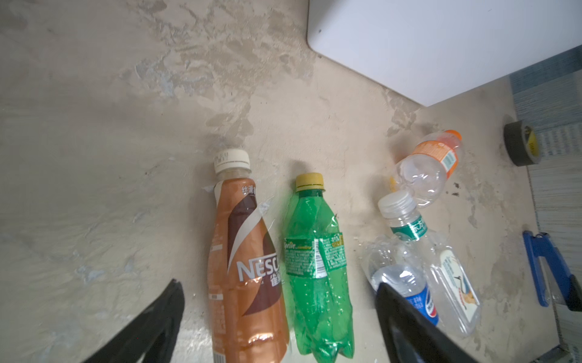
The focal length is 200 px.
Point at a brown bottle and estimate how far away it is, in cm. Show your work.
Location: (245, 291)
Endpoints: (208, 259), (276, 254)
Size in the image = sqrt((276 - 208)**2 + (259 - 254)**2) = 68 px
True size ~ 5.1 cm
Distance from the camera = focal length * true size / size in the image = 200 * 5.1 / 68 = 15.0 cm
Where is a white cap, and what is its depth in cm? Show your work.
Location: (231, 158)
Endpoints: (213, 161), (249, 158)
Size in the image = sqrt((249 - 213)**2 + (161 - 158)**2) = 36 px
True size ~ 3.1 cm
Distance from the camera = focal length * true size / size in the image = 200 * 3.1 / 36 = 17.2 cm
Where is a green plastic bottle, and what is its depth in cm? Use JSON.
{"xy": [314, 238], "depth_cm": 18.2}
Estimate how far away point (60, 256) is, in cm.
14.6
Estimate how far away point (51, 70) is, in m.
0.160
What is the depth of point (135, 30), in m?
0.190
